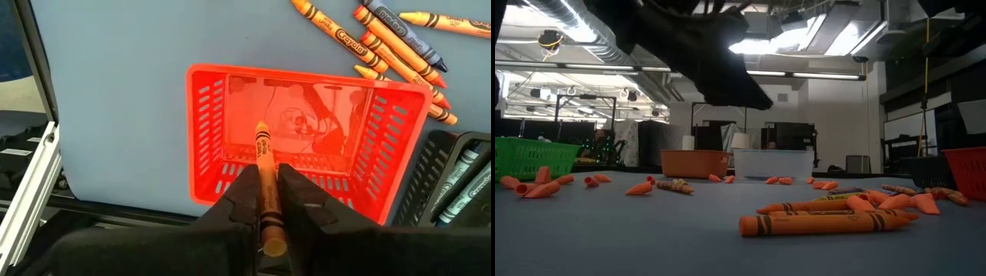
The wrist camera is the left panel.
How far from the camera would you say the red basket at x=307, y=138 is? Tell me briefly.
Close to 22.7 cm.
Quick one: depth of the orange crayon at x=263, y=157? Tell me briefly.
Depth: 11.3 cm.
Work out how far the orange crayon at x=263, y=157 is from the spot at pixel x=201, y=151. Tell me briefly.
The distance is about 9.7 cm.
